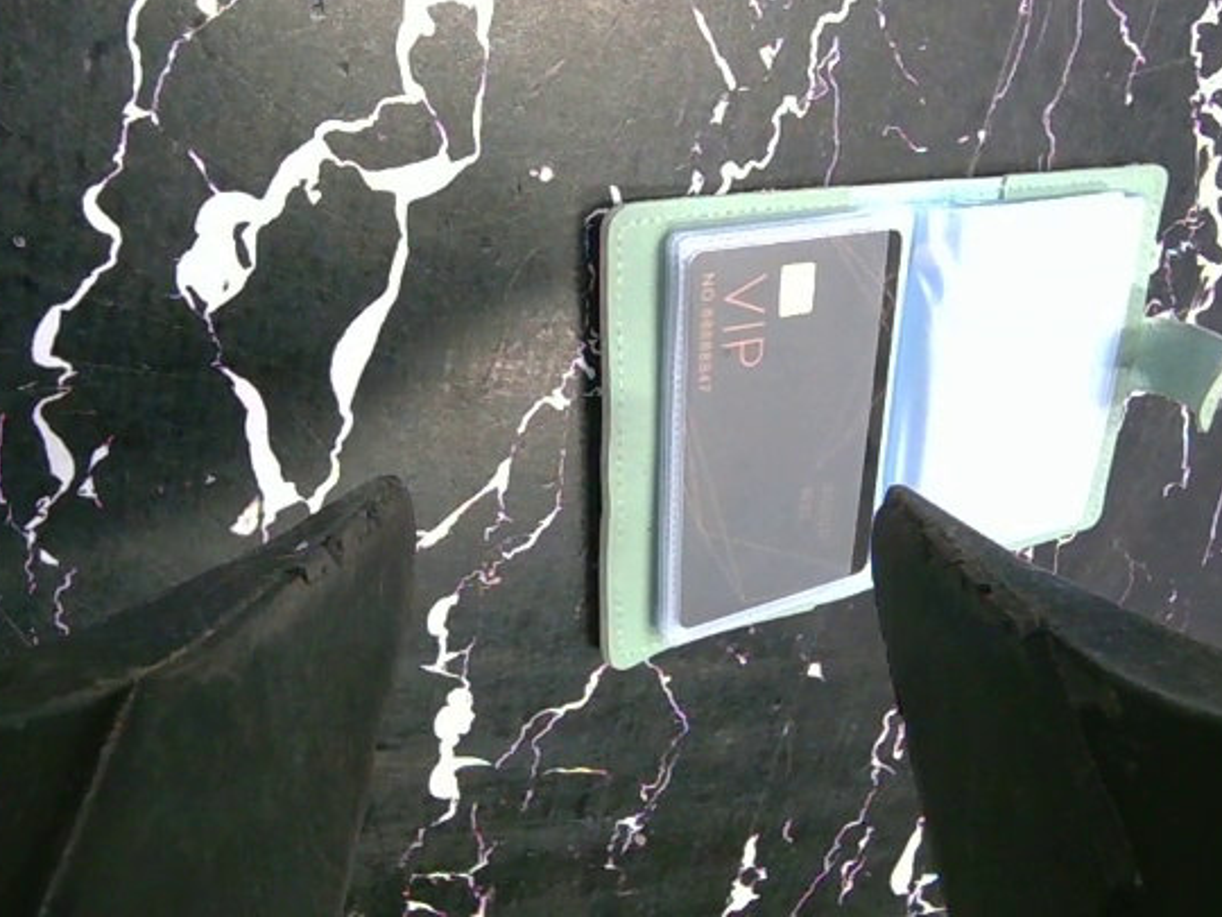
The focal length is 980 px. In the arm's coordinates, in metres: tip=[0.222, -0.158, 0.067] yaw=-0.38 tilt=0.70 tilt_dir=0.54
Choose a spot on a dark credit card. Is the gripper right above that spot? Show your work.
Dark credit card: at (795, 300)
Spot straight below the gripper: (520, 393)
Offset right in the image: about 0.057 m
Offset up in the image: about 0.015 m
Image right, in the arm's axes = (cos(yaw), sin(yaw)) = (cos(-0.38), sin(-0.38)) = (0.929, -0.371)
Image up, in the arm's axes = (-sin(yaw), cos(yaw)) = (0.371, 0.929)
Move = offset right * image right + offset up * image up = 0.057 * (0.929, -0.371) + 0.015 * (0.371, 0.929) = (0.059, -0.007) m
Goal = tip + move = (0.222, -0.158) + (0.059, -0.007) = (0.281, -0.165) m
Length of the move = sqrt(0.059^2 + (-0.007)^2) = 0.059 m
Lined up (within 0.02 m)? 0.059 >= 0.02, so no
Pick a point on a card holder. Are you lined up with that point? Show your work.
Card holder: at (1021, 349)
Spot straight below the gripper: (520, 393)
Offset right in the image: about 0.126 m
Offset up in the image: about -0.005 m (measured in the arm's xy plane; from this camera angle, the point appears above the landing spot)
Image right, in the arm's axes = (cos(yaw), sin(yaw)) = (cos(-0.38), sin(-0.38)) = (0.929, -0.371)
Image up, in the arm's axes = (-sin(yaw), cos(yaw)) = (0.371, 0.929)
Move = offset right * image right + offset up * image up = 0.126 * (0.929, -0.371) + (-0.005) * (0.371, 0.929) = (0.115, -0.051) m
Goal = tip + move = (0.222, -0.158) + (0.115, -0.051) = (0.337, -0.209) m
Length of the move = sqrt(0.115^2 + (-0.051)^2) = 0.126 m
Lined up (within 0.02 m)? 0.126 >= 0.02, so no
